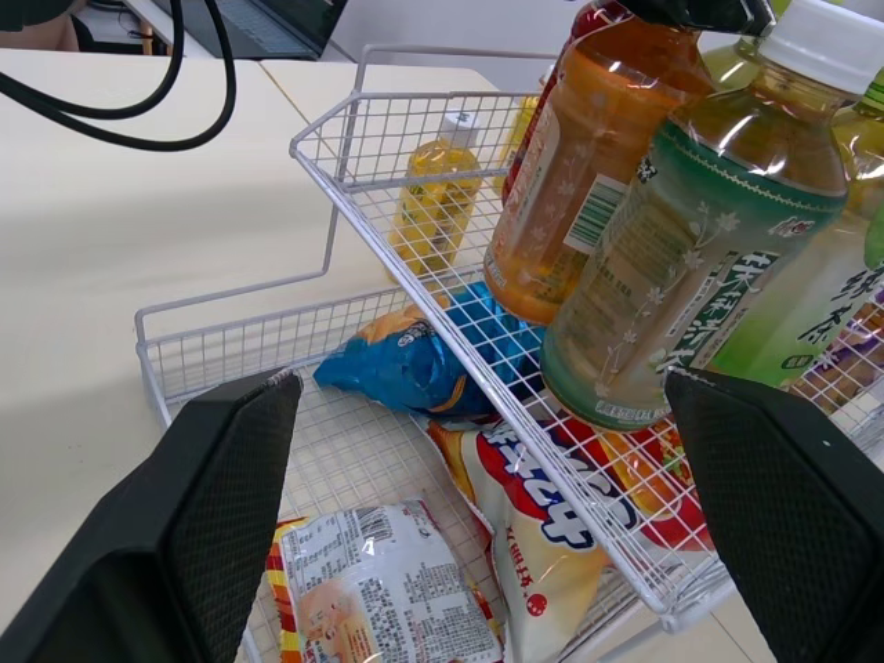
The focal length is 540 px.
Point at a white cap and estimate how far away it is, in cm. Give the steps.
Position in the image: (462, 127)
Opposite edges: (441, 129), (479, 129)
Span in pixels = 479 - 441 = 38 px
Actual span ~ 2.8 cm
Distance = focal length * actual span / span in pixels = 540 * 2.8 / 38 = 39.8 cm
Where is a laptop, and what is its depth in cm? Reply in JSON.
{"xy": [265, 28], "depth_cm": 109.2}
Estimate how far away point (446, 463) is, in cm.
32.2
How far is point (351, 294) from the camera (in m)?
0.438
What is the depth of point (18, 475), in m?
0.282
